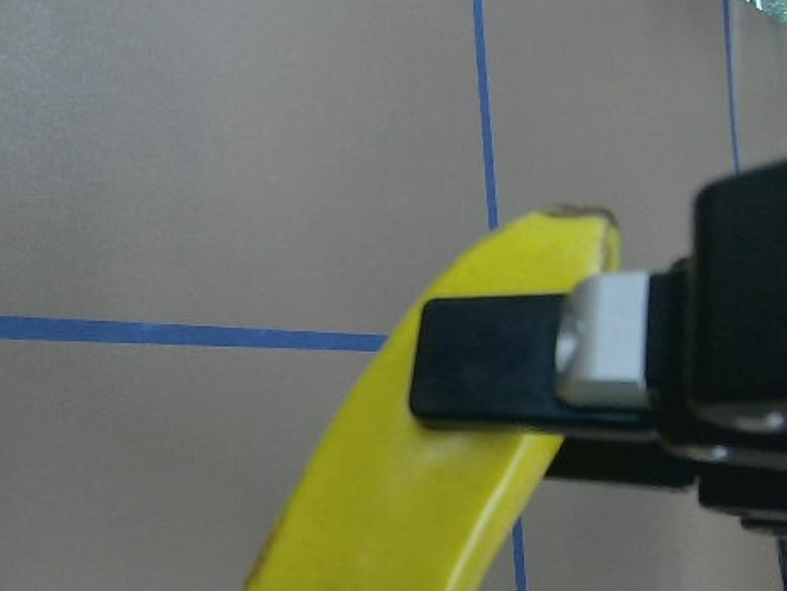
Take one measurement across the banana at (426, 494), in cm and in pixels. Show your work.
Real size ~ 3.5 cm
Opposite edges: (321, 442), (506, 535)
Size in the image = sqrt((506 - 321)**2 + (535 - 442)**2) = 207 px
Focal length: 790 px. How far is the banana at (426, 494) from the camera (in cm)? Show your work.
Distance = focal length * real size / size in the image = 790 * 3.5 / 207 = 13.4 cm
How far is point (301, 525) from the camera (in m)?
0.138
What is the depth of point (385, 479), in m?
0.134
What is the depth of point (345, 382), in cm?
44.9
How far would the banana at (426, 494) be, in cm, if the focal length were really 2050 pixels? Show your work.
Distance = focal length * real size / size in the image = 2050 * 3.5 / 207 = 34.7 cm
